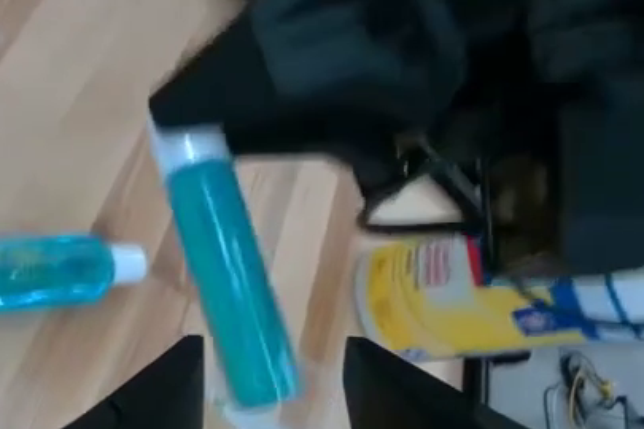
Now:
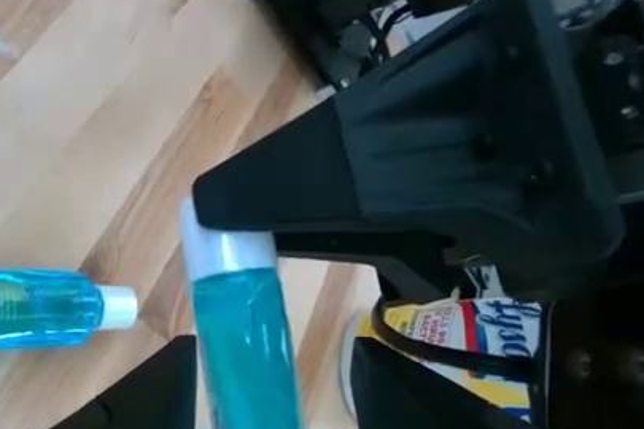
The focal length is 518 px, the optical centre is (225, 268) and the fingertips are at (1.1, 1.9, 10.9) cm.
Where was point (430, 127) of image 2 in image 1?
[325, 18]
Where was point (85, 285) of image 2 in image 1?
[95, 245]
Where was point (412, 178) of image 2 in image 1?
[314, 61]
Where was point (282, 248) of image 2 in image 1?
[237, 148]
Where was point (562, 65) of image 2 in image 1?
out of view
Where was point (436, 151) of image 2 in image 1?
[332, 37]
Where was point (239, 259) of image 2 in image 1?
[196, 156]
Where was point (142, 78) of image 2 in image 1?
[120, 53]
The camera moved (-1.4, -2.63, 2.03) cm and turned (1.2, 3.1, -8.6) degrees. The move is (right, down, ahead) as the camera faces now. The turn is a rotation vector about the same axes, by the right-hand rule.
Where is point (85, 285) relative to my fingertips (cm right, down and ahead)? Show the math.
In image 1: (95, 245)
Lens distortion: small
Corrected for the turn = (95, 245) rotated by (-1.2, -3.1, 8.6) degrees = (69, 234)
Shift in y = 234 - 285 = -51 px
Pixels from centre = 234 - 268 = -34 px
Depth = (focal length × move down - pixels from centre × move ahead) / shift = (518 × (-2.63) - (-34) × 2.03) / (-51) = (-1362.34 - (-69.02)) / (-51) = -1293.32 / (-51) = 25.4 cm
Right of the camera = (x - centre x) × depth / focal length = (85 - 225) × 25.4 / 518 = -6.9 cm
Down from the camera = (y - centre y) × depth / focal length = (285 - 268) × 25.4 / 518 = 0.8 cm
Offset = (right, down, depth) - fingertips = (-6.9, 0.8, 25.4) - (1.1, 1.9, 10.9) = (-8.0, -1.1, 14.5) cm
Would closing now pinch that exact spot? no
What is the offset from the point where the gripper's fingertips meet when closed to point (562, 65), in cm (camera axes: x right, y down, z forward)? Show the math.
In image 1: out of view, so can't triangulate
Estimated depth ≈ 9.3 cm
Right of the camera = (x - centre x) × depth / focal length = (562 - 225) × 9.3 / 518 = 6.1 cm
Down from the camera = (y - centre y) × depth / focal length = (65 - 268) × 9.3 / 518 = -3.6 cm
Offset = (right, down, depth) - fingertips = (6.1, -3.6, 9.3) - (1.1, 1.9, 10.9) = (5.0, -5.5, -1.6) cm
Would closing now pinch that exact spot? no
